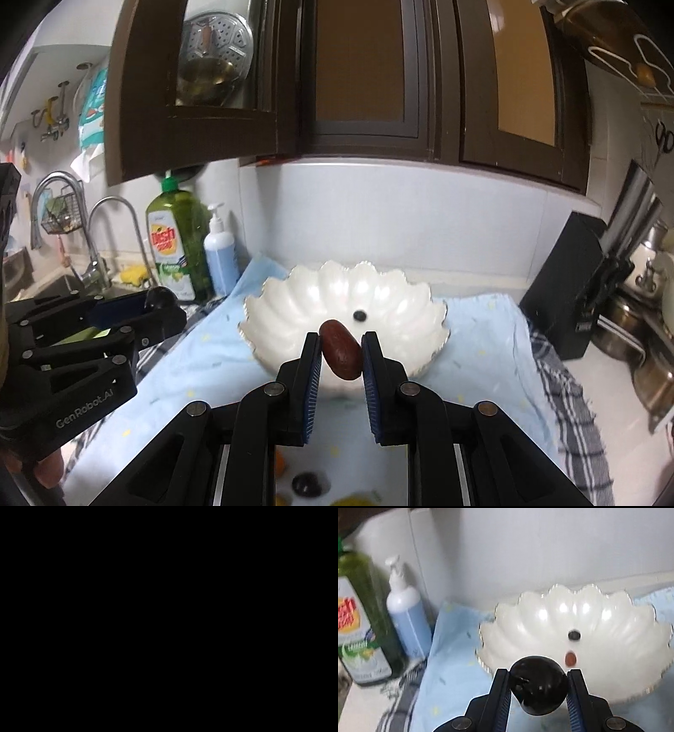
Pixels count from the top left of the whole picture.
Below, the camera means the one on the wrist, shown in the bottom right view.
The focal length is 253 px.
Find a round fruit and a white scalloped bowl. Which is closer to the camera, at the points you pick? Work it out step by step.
Round fruit: pixel (539, 691), depth: about 10.9 cm
White scalloped bowl: pixel (623, 616), depth: about 42.4 cm
Comparison: 10.9 < 42.4
Closer to the camera: round fruit
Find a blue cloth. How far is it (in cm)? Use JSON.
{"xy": [446, 661], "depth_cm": 40.4}
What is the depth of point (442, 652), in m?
0.41
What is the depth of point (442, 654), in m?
0.41
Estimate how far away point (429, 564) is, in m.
0.40
